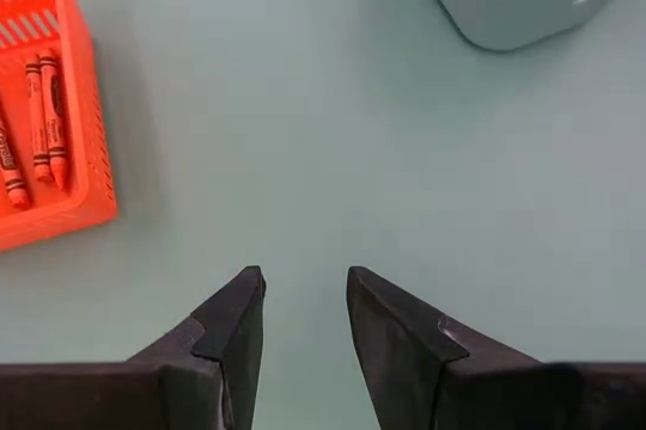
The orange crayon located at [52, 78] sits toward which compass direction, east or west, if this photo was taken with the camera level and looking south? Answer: East.
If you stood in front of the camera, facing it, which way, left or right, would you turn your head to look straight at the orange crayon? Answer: Right.
